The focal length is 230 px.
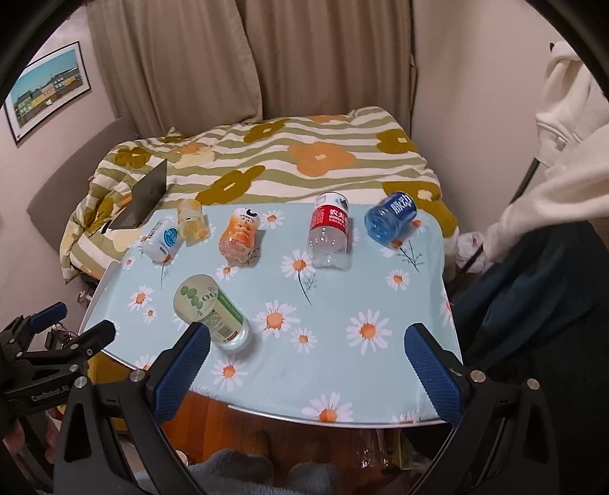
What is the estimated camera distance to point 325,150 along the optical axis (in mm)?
966

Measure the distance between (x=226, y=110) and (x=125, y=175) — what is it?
31.29 inches

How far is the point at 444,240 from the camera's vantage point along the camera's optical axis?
513 millimetres

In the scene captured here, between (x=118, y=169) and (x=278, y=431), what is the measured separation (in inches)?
62.51

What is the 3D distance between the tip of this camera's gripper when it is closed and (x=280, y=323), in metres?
0.21

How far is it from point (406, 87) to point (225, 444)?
215.0 centimetres

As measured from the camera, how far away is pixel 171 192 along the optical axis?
3.165 ft

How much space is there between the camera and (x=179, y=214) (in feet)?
1.42

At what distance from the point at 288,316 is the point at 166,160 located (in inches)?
39.28

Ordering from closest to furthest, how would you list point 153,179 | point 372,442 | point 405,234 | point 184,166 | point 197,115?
point 405,234, point 372,442, point 153,179, point 184,166, point 197,115

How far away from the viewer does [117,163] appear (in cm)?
94.8

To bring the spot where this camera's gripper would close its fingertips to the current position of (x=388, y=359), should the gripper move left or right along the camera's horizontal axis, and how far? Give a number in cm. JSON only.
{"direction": "right", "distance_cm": 11.0}

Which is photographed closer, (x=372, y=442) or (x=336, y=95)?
(x=372, y=442)

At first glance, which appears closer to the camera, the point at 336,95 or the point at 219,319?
the point at 219,319

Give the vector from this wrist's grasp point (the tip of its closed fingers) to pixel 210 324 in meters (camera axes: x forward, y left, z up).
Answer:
(0.118, 0.111, -0.039)

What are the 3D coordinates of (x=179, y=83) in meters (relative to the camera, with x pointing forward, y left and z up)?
(1.131, 0.894, 1.249)

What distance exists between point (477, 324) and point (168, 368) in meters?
0.38

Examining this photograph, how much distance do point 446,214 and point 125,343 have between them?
0.79 metres

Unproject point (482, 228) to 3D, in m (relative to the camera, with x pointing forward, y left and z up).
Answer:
(0.674, -0.652, 0.112)

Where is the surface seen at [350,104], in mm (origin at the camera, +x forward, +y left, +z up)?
(1344, -316, 1076)

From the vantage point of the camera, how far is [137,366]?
0.29 metres

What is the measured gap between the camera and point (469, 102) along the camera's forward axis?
0.58 metres

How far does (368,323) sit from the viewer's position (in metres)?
0.32

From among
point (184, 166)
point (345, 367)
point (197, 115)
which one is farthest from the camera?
point (197, 115)

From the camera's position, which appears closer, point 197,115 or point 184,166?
point 184,166

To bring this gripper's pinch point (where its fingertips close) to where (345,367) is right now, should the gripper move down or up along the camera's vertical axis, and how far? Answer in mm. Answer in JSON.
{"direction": "down", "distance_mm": 105}

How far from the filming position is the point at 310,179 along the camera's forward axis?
847 mm
